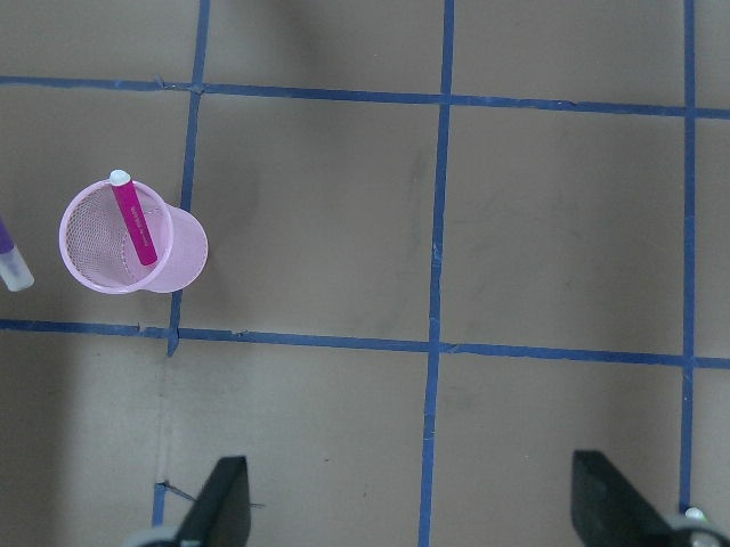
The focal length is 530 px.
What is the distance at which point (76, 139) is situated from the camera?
20.34 inches

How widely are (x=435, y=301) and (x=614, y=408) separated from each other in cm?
19.2

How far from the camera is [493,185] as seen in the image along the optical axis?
50.7cm

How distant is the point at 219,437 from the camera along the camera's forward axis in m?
0.495

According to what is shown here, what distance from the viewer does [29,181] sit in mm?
515

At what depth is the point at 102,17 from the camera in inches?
20.64

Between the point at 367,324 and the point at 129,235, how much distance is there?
0.727 ft

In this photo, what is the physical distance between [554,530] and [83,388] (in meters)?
0.458

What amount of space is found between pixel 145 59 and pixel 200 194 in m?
0.146

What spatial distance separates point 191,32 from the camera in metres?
0.522

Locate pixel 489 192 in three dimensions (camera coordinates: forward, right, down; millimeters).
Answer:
(507, 117, -78)

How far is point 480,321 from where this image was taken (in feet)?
1.636

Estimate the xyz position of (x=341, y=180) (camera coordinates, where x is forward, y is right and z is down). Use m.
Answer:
(0.509, -0.025, -0.089)

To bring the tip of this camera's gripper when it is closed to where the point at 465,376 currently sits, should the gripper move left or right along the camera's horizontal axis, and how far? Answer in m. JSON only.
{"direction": "right", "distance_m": 0.080}

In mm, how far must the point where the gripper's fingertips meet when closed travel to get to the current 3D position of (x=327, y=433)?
349

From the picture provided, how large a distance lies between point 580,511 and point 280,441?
0.391 m

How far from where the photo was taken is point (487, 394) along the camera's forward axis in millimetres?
494

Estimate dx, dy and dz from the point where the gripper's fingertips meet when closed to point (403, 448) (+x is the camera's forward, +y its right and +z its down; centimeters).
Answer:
(33.2, 2.1, 10.5)

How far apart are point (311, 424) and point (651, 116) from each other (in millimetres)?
437

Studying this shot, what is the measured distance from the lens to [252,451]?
0.494 m

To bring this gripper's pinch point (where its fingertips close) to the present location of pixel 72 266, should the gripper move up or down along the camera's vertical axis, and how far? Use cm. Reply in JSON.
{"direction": "up", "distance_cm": 6.3}

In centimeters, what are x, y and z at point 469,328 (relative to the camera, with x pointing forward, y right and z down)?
(49.8, 9.6, 5.2)
